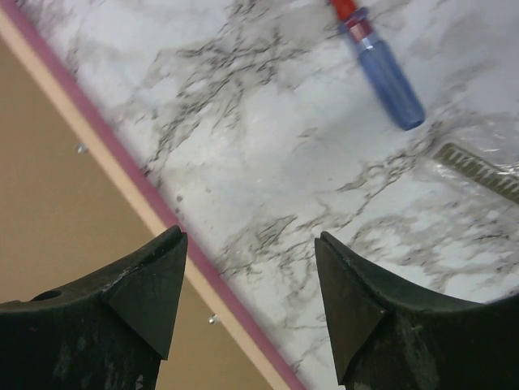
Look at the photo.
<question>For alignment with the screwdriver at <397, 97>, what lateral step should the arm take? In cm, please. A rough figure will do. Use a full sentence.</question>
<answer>The side-to-side move that centers the gripper on the screwdriver at <397, 97> is 9 centimeters to the right.</answer>
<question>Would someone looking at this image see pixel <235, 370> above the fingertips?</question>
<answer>No.</answer>
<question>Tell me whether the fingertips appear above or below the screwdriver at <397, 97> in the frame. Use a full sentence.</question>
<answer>In the frame, the fingertips are below the screwdriver at <397, 97>.</answer>
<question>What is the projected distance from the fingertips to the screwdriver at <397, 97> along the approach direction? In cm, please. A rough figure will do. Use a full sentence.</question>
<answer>The forward offset of the screwdriver at <397, 97> from the gripper's fingertips along the approach axis is 10 centimeters.</answer>
